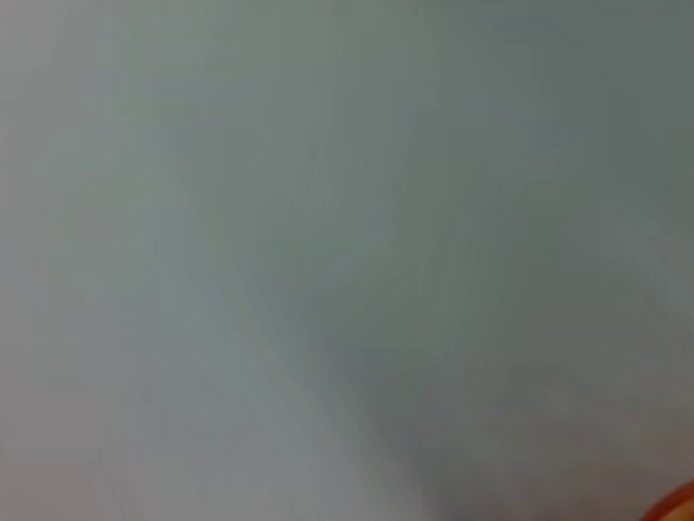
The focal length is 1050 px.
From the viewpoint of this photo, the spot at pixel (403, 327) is 25.6 centimeters away.
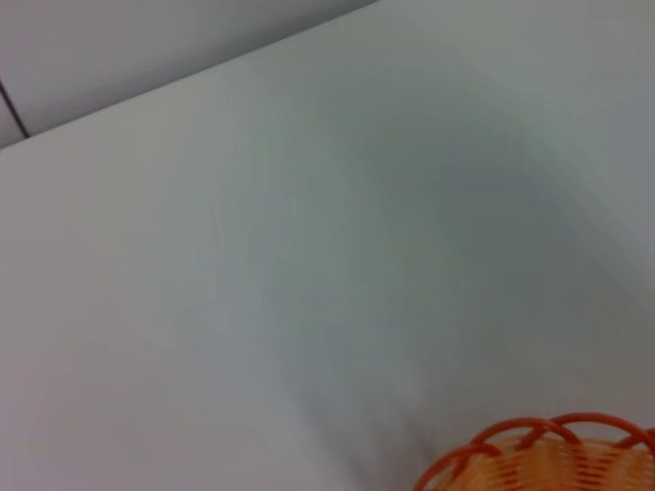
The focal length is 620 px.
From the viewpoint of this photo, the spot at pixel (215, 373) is 27.8 centimeters away.
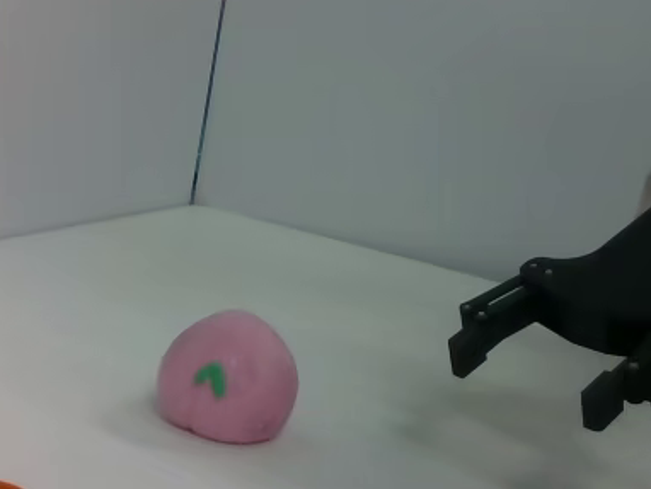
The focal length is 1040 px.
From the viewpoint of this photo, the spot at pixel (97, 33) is 71.1 centimeters away.
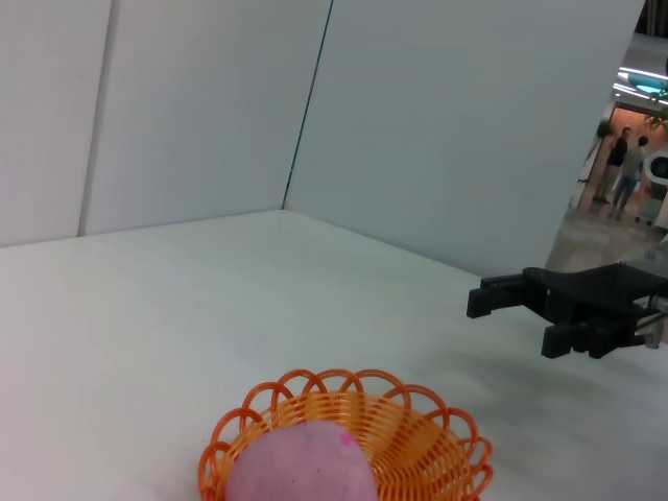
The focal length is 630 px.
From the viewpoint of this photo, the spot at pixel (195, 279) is 55.8 centimeters away.
